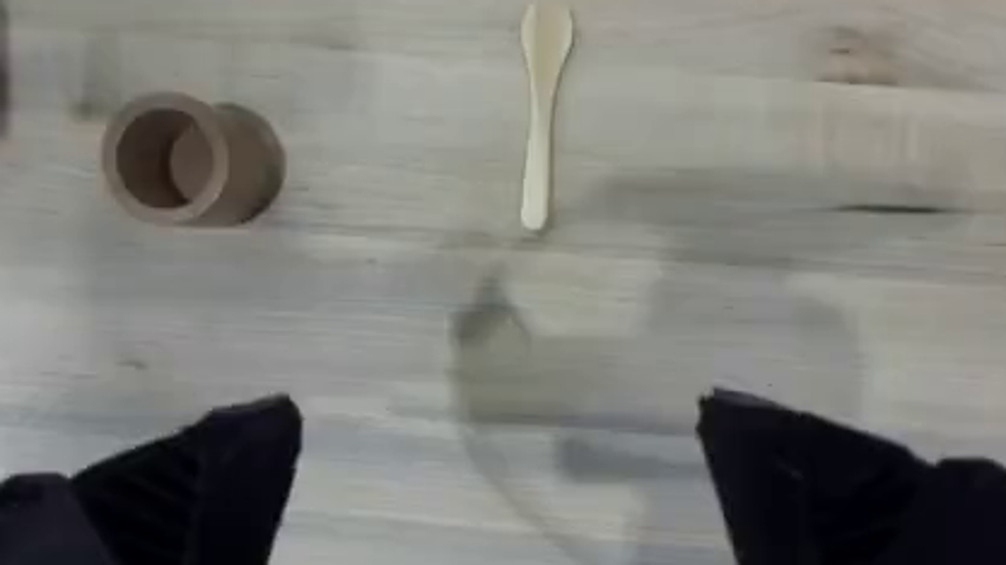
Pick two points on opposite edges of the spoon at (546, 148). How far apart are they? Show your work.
True span ≈ 10.6 cm
Endpoints: (546, 6), (546, 228)
Apparent span = 228 − 6 = 222 px
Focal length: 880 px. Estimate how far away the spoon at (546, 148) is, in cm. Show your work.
Depth = focal length × true span / apparent span = 880 × 10.6 / 222 = 42.0 cm
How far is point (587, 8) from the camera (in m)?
0.426
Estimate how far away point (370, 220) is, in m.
0.444
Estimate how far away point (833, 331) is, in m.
0.439
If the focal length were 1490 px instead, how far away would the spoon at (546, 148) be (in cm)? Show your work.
Depth = focal length × true span / apparent span = 1490 × 10.6 / 222 = 71.1 cm
